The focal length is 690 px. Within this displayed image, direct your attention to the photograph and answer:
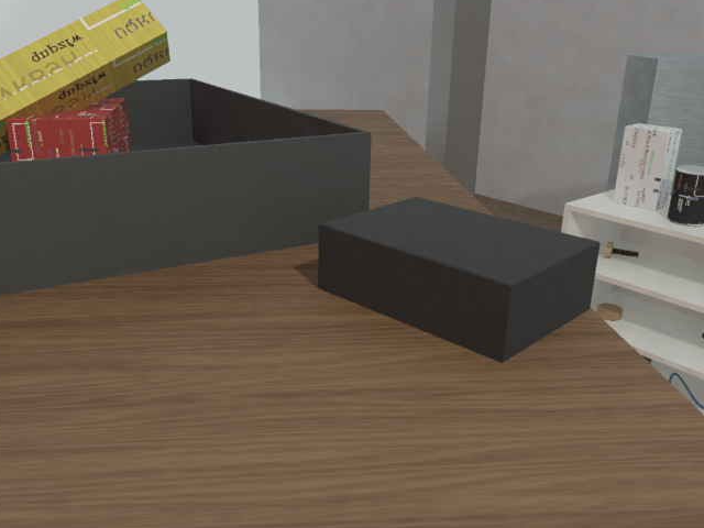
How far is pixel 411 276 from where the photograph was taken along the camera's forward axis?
0.353 meters

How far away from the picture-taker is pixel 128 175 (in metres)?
0.403

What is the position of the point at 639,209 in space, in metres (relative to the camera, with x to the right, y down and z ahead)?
(0.620, -0.118, 1.498)

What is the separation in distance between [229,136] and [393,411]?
1.605ft

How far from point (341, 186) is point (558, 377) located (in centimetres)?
22.0

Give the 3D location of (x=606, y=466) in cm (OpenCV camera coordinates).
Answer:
(9.4, 7.5, 25.5)

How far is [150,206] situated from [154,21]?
20.8cm

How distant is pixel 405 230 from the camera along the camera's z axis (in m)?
0.384

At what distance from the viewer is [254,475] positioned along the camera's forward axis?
245 millimetres

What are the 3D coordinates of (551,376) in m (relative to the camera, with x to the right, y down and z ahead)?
(0.091, 0.051, 0.316)

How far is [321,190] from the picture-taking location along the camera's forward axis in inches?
18.62

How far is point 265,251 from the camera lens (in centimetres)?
46.6

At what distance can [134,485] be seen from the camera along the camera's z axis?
0.780ft

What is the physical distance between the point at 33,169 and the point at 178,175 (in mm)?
82

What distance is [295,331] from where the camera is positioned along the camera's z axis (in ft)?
1.158

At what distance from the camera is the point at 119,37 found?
21.04 inches
